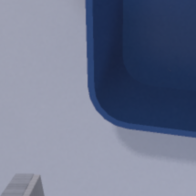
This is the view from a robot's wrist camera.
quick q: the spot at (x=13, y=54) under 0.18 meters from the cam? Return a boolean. false
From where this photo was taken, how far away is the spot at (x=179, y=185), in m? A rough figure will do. about 0.45 meters
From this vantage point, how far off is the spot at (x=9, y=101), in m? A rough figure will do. about 0.47 meters
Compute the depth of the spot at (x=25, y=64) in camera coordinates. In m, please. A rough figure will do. about 0.45 meters
